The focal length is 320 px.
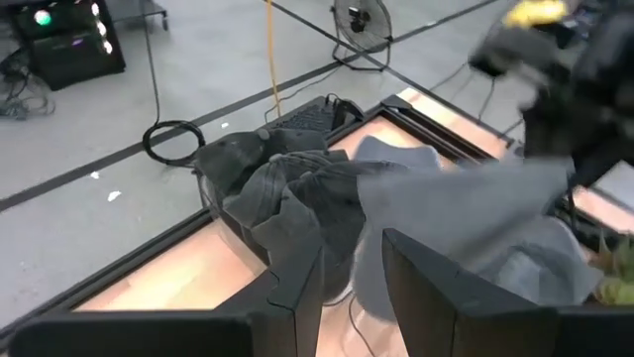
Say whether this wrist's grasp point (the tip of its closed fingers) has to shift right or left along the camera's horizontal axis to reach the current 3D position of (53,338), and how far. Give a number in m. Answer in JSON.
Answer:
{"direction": "left", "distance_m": 0.040}

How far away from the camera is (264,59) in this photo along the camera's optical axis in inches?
101.04

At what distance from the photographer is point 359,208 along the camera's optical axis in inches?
16.52

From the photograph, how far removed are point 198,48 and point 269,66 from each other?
600 mm

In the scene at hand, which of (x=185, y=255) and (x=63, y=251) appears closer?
(x=185, y=255)

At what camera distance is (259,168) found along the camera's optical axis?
403mm

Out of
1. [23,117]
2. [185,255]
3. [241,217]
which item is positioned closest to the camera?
[241,217]

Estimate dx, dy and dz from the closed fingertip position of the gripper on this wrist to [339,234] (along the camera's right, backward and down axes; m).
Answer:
(0.015, -0.298, 0.048)

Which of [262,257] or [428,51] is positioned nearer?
[262,257]

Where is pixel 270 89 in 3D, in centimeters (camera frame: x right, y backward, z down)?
(-34.8, -229.4, -65.7)

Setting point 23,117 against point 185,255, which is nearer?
point 185,255

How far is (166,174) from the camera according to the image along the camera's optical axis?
164.9cm

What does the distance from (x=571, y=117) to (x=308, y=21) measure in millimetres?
3336

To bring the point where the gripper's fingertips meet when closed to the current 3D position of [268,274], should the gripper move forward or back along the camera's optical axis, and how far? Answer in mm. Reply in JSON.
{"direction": "back", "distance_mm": 37}

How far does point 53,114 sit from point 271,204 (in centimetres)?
210.2

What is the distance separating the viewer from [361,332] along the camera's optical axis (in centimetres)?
44.0

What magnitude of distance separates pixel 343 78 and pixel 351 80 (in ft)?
0.210

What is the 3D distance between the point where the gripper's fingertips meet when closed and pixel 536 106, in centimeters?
20.3

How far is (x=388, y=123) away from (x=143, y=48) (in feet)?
7.856

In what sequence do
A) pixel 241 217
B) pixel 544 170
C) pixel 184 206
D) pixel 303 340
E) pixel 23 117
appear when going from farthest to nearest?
pixel 23 117, pixel 184 206, pixel 241 217, pixel 544 170, pixel 303 340

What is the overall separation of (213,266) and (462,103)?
250.4 centimetres

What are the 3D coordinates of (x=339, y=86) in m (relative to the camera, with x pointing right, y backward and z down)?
(0.149, -2.427, -0.717)

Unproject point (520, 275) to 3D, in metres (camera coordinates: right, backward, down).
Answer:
(0.307, -0.486, 0.143)

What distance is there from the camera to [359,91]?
2.422 meters

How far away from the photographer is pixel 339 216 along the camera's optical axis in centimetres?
41.7

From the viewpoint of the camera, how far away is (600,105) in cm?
20.2

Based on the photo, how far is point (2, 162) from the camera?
5.150 feet
